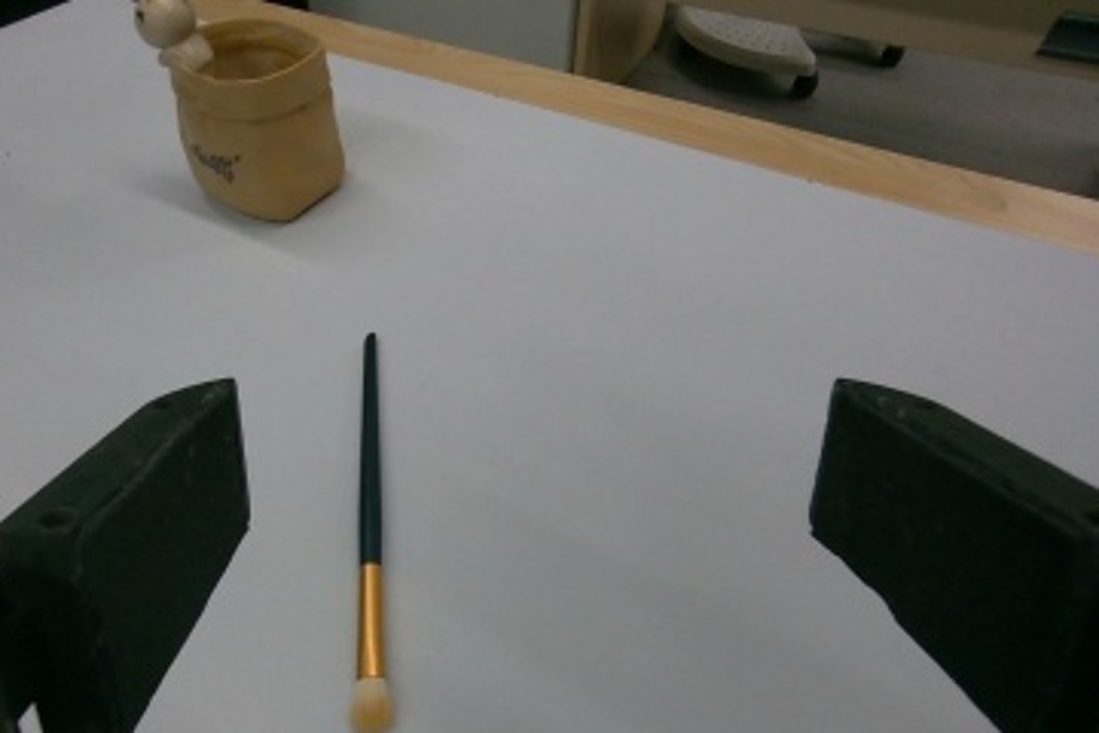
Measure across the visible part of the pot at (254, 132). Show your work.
True size ≈ 7.4 cm
Edge pixels: (182, 133), (332, 108)
Size in pixels = √((332 - 182)² + (133 - 108)²) = 152 px
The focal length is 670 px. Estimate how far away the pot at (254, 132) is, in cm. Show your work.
Distance from the camera = focal length × true size / size in pixels = 670 × 7.4 / 152 = 32.6 cm
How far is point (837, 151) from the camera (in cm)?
42.6
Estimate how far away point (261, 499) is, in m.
0.236
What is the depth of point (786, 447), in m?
0.246
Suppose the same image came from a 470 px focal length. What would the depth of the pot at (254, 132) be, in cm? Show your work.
Distance from the camera = focal length × true size / size in pixels = 470 × 7.4 / 152 = 22.9 cm
